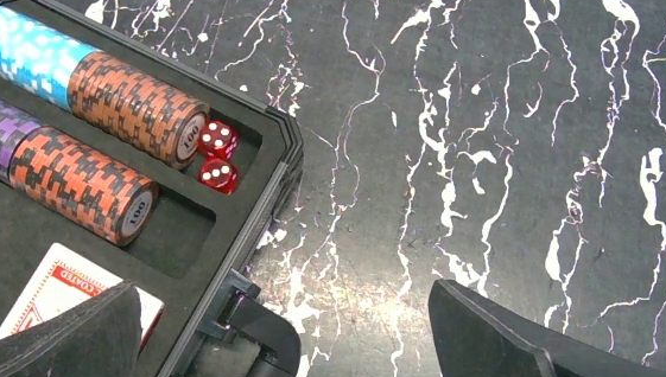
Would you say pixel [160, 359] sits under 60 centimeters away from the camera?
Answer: Yes.
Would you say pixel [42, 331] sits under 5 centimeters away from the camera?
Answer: No.
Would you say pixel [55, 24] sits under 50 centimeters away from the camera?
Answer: Yes.
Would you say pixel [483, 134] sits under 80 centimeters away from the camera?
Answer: Yes.
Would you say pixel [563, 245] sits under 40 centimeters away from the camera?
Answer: Yes.
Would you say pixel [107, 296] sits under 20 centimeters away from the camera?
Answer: Yes.
